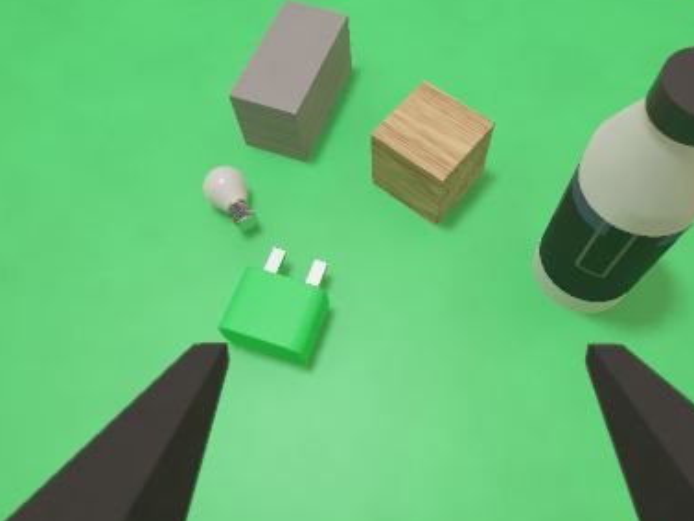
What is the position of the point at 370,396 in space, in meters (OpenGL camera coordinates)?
(0.011, -0.064, -0.279)

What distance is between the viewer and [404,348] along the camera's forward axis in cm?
28.7

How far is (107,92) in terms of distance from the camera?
0.368 meters

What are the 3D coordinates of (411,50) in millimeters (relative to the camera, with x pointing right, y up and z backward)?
(41, 132, -370)

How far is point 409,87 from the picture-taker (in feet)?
1.172

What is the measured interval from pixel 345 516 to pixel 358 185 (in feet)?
0.552

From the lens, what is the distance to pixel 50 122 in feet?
1.184

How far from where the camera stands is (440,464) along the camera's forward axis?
0.865 ft

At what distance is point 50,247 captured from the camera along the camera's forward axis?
0.324m

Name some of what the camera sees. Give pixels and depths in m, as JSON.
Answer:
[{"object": "bottle", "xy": [645, 179], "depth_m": 0.197}, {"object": "block", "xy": [293, 80], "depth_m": 0.309}, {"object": "charger", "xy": [277, 310], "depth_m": 0.273}, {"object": "cube", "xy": [429, 151], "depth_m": 0.283}, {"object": "bulb", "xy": [231, 196], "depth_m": 0.309}]

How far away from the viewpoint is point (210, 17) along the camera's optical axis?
39.2 centimetres

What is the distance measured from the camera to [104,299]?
309 mm
